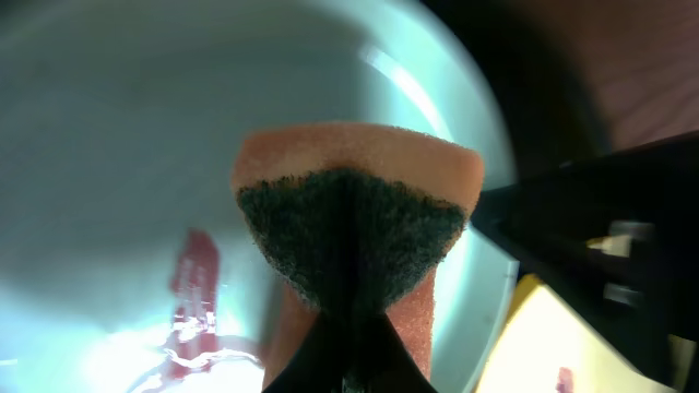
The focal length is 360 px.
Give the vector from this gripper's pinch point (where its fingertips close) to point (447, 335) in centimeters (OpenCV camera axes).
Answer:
(4.6, 3.2, 7.2)

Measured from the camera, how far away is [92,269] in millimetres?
99

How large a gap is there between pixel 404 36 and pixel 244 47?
0.194ft

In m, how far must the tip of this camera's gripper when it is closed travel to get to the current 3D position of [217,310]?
0.049

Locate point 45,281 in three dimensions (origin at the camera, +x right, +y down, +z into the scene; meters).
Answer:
(-0.083, 0.023, 0.094)

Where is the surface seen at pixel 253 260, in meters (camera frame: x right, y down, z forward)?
(-0.034, 0.021, 0.121)

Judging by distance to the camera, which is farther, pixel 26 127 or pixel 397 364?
pixel 26 127

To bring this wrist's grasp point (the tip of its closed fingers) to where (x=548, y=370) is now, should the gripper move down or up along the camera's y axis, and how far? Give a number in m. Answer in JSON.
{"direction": "down", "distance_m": 0.065}

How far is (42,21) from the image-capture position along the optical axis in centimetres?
8.5

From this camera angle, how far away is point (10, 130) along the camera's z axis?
85 mm

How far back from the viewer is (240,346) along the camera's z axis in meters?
0.123

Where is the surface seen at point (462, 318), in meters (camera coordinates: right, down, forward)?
(0.052, 0.057, 0.167)

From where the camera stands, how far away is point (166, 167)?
103 mm

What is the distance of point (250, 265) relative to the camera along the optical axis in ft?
0.395

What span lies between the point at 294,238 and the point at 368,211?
18 mm

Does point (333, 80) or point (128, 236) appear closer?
point (128, 236)

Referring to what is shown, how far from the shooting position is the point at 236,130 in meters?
0.111

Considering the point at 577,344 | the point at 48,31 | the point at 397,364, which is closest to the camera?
the point at 397,364

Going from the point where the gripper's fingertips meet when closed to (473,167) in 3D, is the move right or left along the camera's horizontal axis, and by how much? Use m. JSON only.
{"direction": "right", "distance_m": 0.032}

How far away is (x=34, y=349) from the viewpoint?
0.314 ft

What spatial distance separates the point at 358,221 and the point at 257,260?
53mm

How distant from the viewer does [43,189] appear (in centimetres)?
9.0

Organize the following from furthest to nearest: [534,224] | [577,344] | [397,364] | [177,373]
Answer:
[577,344], [534,224], [177,373], [397,364]

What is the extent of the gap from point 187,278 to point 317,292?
0.053 meters

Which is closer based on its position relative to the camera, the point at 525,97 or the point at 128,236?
the point at 128,236

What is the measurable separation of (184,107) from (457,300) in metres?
0.140

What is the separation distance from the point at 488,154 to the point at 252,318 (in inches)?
4.85
